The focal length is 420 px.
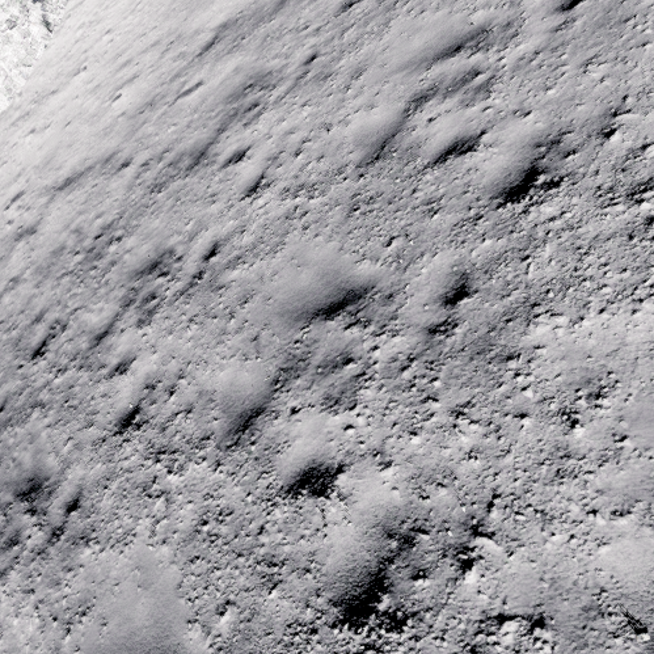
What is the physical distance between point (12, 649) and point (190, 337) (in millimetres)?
4421

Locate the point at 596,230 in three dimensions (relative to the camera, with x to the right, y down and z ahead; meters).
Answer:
(2.39, -0.87, 3.78)

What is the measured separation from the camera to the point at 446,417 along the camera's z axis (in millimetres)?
3726

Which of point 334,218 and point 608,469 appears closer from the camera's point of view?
point 608,469

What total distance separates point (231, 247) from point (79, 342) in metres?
3.73

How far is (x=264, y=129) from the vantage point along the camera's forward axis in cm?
734

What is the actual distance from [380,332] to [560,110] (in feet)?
10.1

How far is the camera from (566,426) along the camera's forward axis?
3265 millimetres

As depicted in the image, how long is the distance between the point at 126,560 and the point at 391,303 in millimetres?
4266

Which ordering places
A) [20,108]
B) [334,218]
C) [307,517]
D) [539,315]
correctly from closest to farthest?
[539,315] < [307,517] < [334,218] < [20,108]

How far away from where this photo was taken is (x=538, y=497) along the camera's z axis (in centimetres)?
316

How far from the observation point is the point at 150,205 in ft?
27.7

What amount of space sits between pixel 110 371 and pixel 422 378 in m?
5.23

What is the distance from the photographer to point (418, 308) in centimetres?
433

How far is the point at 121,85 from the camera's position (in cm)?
1191

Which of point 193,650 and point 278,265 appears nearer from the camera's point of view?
point 193,650

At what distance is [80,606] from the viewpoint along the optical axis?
16.3ft

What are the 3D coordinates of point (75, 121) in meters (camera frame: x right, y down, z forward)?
(-8.07, -6.60, 12.88)

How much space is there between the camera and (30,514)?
6.28 meters

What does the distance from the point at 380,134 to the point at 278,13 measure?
537cm

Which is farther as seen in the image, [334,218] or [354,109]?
[354,109]

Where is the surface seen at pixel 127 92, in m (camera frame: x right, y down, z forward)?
(-5.70, -6.71, 11.51)

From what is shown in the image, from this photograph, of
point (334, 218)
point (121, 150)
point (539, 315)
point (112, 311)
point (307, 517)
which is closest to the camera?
point (539, 315)
